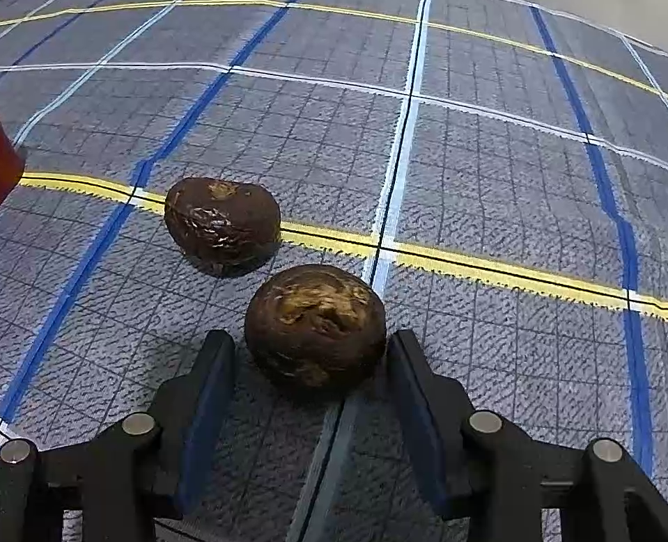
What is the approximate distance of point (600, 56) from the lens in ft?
0.886

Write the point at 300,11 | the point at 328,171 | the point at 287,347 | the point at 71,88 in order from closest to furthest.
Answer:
the point at 287,347 < the point at 328,171 < the point at 71,88 < the point at 300,11

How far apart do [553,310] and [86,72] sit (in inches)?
11.64

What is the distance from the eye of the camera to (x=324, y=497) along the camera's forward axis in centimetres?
10.6

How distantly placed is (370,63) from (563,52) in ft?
0.545

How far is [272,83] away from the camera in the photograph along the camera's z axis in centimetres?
21.4

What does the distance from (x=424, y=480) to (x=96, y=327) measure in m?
0.114

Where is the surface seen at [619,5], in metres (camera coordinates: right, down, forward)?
(0.480, -0.415, 0.482)

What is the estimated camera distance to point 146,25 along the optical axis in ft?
0.877

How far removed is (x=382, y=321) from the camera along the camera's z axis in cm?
11.4

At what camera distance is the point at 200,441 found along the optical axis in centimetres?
7.8

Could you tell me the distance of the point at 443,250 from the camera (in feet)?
0.502

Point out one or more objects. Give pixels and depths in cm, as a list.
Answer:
- blue-grey checked cloth (522, 149): 18.9 cm

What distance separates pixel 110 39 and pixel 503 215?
11.64 inches

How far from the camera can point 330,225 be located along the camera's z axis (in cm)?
15.8

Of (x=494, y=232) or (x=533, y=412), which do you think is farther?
(x=494, y=232)

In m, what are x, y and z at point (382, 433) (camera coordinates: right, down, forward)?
(0.014, 0.047, 0.117)

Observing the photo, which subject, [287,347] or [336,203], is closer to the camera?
[287,347]
